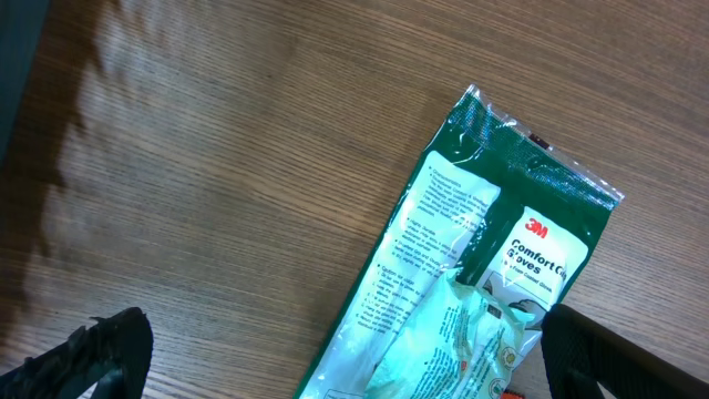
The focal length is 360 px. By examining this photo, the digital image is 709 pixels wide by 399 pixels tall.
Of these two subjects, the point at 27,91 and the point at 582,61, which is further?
the point at 582,61

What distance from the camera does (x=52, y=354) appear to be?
64 millimetres

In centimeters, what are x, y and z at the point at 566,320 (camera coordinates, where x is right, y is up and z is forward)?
(4.9, -2.8, 8.3)

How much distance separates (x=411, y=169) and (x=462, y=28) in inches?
3.91

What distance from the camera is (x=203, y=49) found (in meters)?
0.216

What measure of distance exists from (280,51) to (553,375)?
0.213m

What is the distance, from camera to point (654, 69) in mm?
256

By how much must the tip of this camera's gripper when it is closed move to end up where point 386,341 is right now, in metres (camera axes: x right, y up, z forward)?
(0.020, -0.052, 0.123)

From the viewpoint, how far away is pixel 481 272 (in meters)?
0.231

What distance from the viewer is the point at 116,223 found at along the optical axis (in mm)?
214

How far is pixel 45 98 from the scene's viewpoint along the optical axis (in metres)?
0.206

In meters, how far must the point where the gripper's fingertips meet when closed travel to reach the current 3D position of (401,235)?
0.129

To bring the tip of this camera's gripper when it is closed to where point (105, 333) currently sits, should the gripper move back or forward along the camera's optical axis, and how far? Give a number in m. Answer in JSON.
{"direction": "back", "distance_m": 0.022}

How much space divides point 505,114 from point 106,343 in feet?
0.768

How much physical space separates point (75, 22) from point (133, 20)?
3.1cm

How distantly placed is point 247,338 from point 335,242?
0.082 meters

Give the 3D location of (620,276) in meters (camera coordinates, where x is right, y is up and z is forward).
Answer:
(0.193, -0.055, 0.259)

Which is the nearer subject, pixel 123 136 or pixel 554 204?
pixel 123 136

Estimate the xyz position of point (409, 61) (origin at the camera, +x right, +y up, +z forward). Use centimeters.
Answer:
(3.5, 9.0, 23.2)

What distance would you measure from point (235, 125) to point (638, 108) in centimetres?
28.0

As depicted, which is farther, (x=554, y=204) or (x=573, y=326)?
(x=554, y=204)

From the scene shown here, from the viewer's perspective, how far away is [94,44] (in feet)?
0.683

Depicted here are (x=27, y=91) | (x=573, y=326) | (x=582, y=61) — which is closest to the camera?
(x=573, y=326)

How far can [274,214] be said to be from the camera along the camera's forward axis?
0.225 m

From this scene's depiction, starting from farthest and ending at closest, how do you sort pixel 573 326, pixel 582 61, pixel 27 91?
1. pixel 582 61
2. pixel 27 91
3. pixel 573 326

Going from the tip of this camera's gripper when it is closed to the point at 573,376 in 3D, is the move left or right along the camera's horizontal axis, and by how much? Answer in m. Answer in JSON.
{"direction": "right", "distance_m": 0.050}

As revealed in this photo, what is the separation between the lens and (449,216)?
0.736 feet
